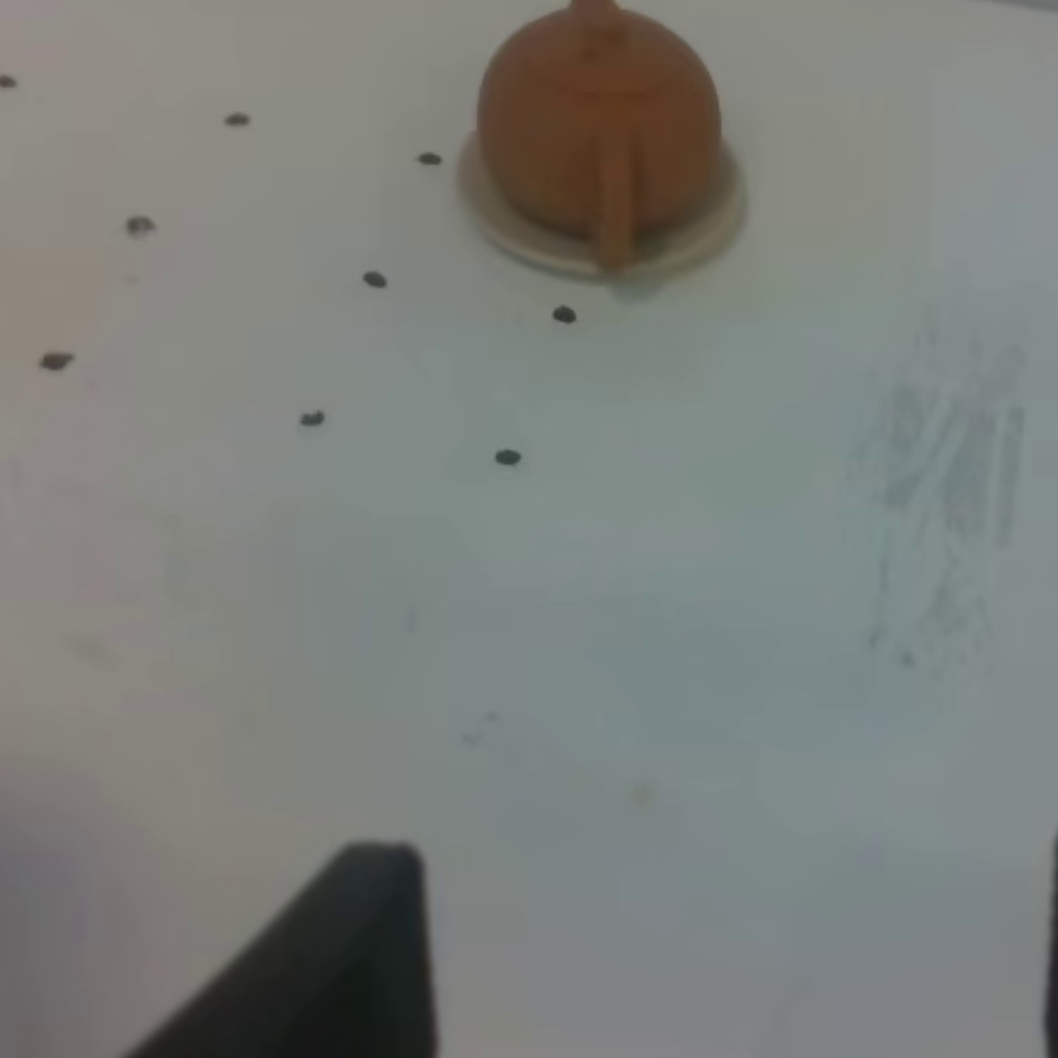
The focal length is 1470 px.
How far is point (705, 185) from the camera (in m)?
0.543
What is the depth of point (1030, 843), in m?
0.399
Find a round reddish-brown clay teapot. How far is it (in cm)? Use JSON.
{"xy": [599, 107], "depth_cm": 50.3}
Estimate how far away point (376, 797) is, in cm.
39.2
